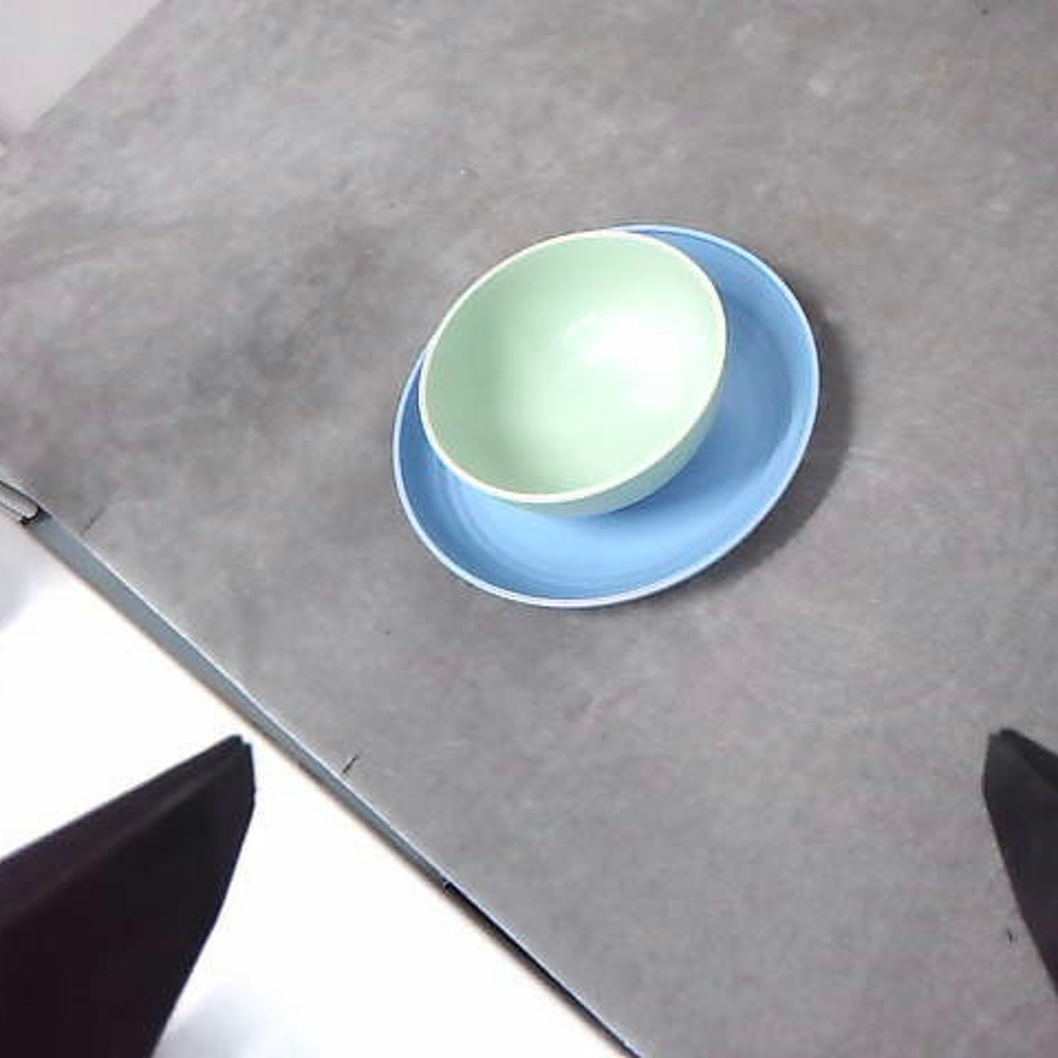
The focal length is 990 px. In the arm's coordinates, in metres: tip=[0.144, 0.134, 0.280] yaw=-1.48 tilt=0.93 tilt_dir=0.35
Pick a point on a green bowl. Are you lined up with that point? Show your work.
Green bowl: at (574, 364)
Where the gripper would land if lowered vertically: (861, 979)
Gap right in the picture ≈ -0.101 m
Gap up in the picture ≈ 0.265 m
Picture right, in the arm's axes = (cos(yaw), sin(yaw)) = (cos(-1.48), sin(-1.48)) = (0.091, -0.996)
Picture up, in the arm's axes = (-sin(yaw), cos(yaw)) = (0.996, 0.091)
Move = gap right × picture right + gap up × picture up = -0.101 × (0.091, -0.996) + 0.265 × (0.996, 0.091) = (0.255, 0.125) m
Target = tip + move = (0.144, 0.134) + (0.255, 0.125) = (0.399, 0.259) m
Length of the move = √(0.255² + 0.125²) = 0.284 m
Lined up (within 0.02 m)? 0.284 ≥ 0.02, so no
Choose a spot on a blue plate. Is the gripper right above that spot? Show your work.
Blue plate: at (545, 560)
Where the gripper would land if lowered vertically: (861, 979)
Gap right in the picture ≈ -0.117 m
Gap up in the picture ≈ 0.169 m
Picture right, in the arm's axes = (cos(yaw), sin(yaw)) = (cos(-1.48), sin(-1.48)) = (0.091, -0.996)
Picture up, in the arm's axes = (-sin(yaw), cos(yaw)) = (0.996, 0.091)
Move = gap right × picture right + gap up × picture up = -0.117 × (0.091, -0.996) + 0.169 × (0.996, 0.091) = (0.158, 0.132) m
Target = tip + move = (0.144, 0.134) + (0.158, 0.132) = (0.302, 0.266) m
Length of the move = √(0.158² + 0.132²) = 0.206 m
Lined up (within 0.02 m)? 0.206 ≥ 0.02, so no
